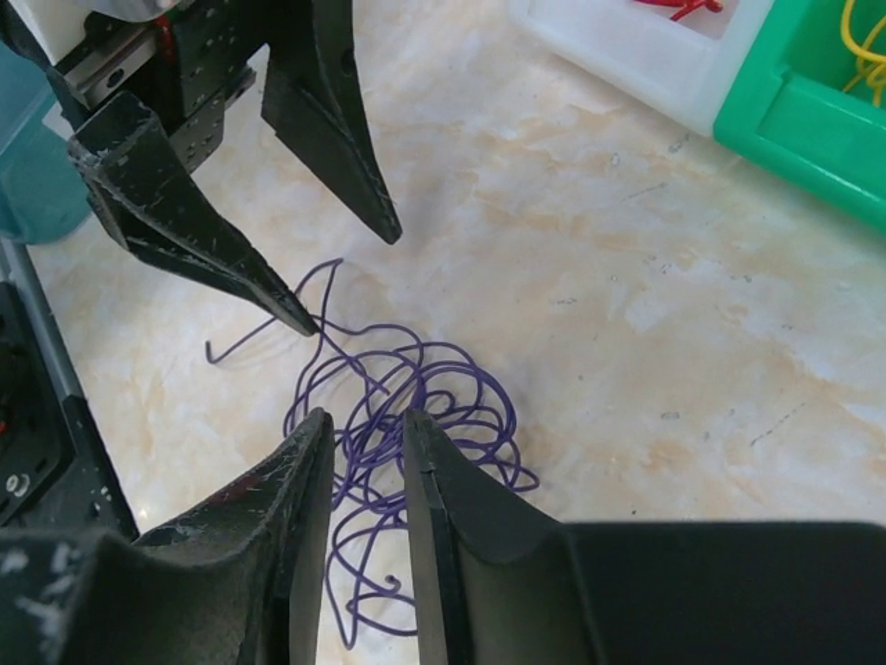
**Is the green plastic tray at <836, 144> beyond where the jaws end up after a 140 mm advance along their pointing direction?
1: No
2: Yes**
1: No

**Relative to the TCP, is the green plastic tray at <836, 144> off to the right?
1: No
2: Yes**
2: Yes

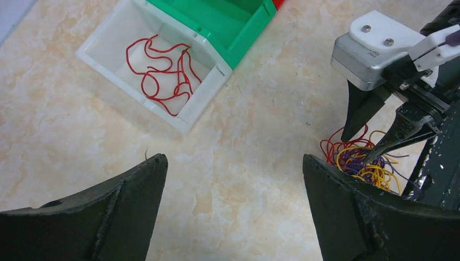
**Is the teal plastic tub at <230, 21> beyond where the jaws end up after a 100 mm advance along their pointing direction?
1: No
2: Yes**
2: Yes

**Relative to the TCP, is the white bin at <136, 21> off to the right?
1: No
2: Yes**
1: No

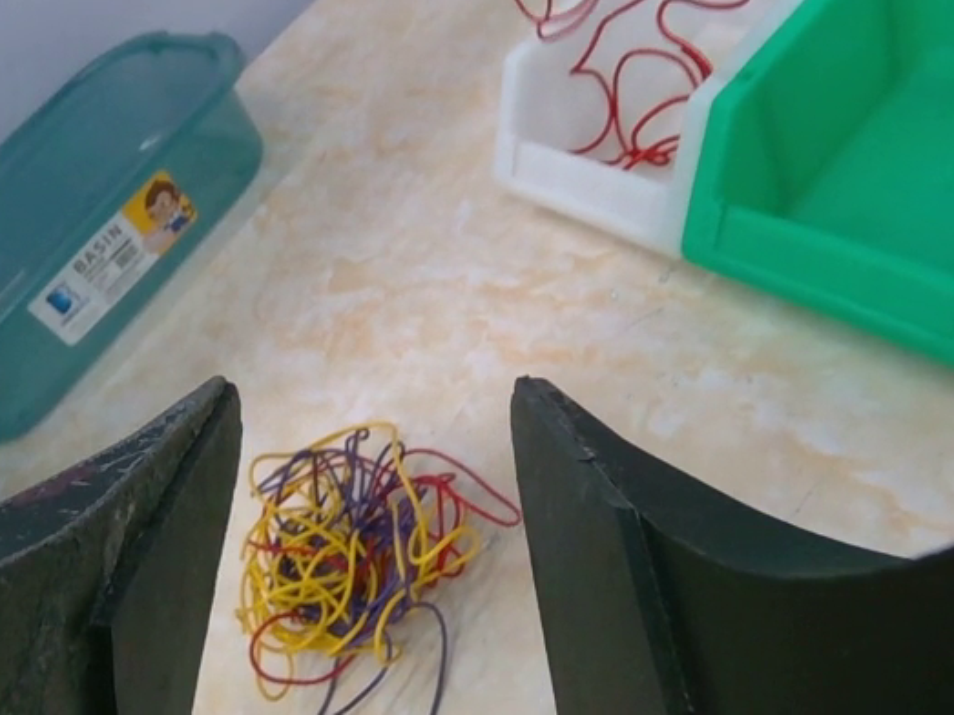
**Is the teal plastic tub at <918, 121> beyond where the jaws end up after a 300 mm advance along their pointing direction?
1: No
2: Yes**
1: No

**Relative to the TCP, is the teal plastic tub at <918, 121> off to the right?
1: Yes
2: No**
1: Yes

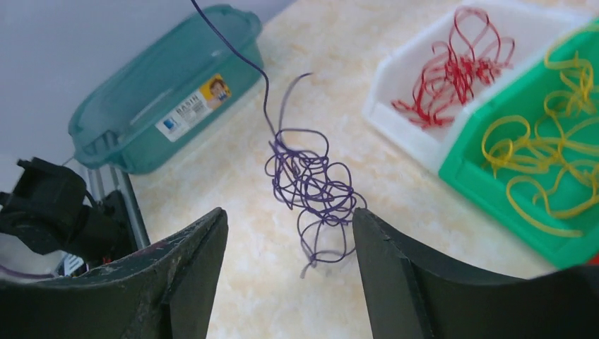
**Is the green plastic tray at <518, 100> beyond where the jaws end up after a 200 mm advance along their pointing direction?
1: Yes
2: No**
2: No

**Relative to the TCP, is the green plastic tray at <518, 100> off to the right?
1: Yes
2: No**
1: Yes

